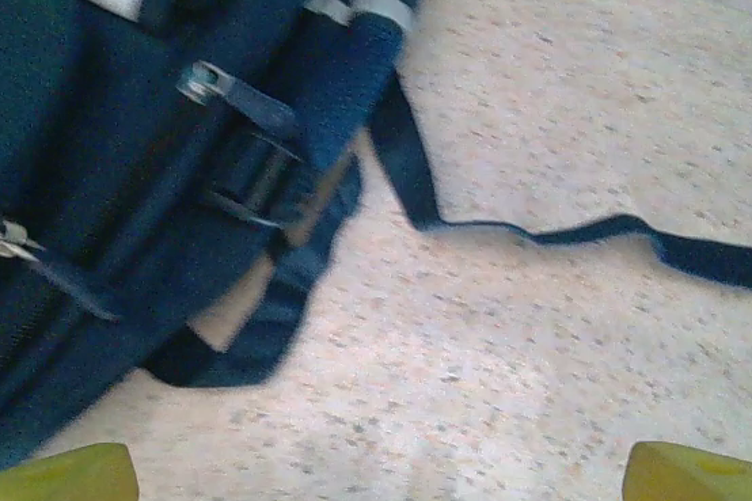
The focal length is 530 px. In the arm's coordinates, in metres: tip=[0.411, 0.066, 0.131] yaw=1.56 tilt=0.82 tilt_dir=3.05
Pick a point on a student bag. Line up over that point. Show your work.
Student bag: pixel (86, 174)
Going straight down, the gripper lands at: (354, 471)
Gap right in the image ≈ -0.090 m
Gap up in the image ≈ 0.091 m
Image right, in the arm's axes = (cos(yaw), sin(yaw)) = (cos(1.56), sin(1.56)) = (0.011, 1.000)
Image up, in the arm's axes = (-sin(yaw), cos(yaw)) = (-1.000, 0.011)
Move = gap right × image right + gap up × image up = -0.090 × (0.011, 1.000) + 0.091 × (-1.000, 0.011) = (-0.092, -0.089) m
New position = tip + move = (0.411, 0.066) + (-0.092, -0.089) = (0.319, -0.023) m
Distance to move = √((-0.092)² + (-0.089)²) = 0.128 m
Lined up before moving (within 0.02 m)? 0.128 ≥ 0.02, so no
